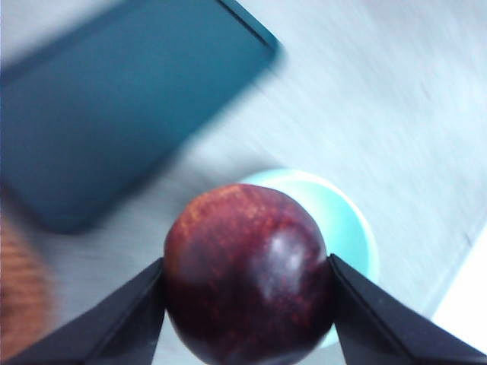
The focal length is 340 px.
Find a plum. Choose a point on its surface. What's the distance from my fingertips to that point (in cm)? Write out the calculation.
Where the fingertips would meet: pixel (252, 265), depth ≈ 12.3 cm
Plum: pixel (247, 274), depth ≈ 9.4 cm
Forward = object depth − fingertip depth = 9.4 − 12.3 = -2.9 cm
Right of the fingertips ≈ -0.1 cm
Down from the fingertips ≈ -0.5 cm
Distance = √(forward² + right² + down²) = √((-2.9)² + (-0.1)² + (-0.5)²) = 2.9 cm
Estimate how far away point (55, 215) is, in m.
0.266
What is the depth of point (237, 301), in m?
0.093
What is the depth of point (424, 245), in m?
0.315
